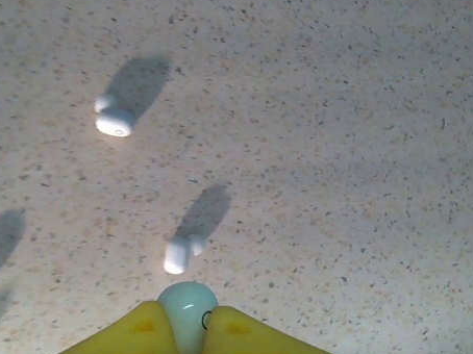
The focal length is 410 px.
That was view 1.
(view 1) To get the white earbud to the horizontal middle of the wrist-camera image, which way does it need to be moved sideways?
right
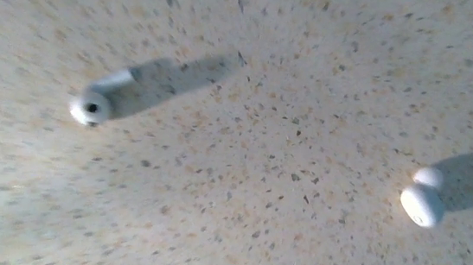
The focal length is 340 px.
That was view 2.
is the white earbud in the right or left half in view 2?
right
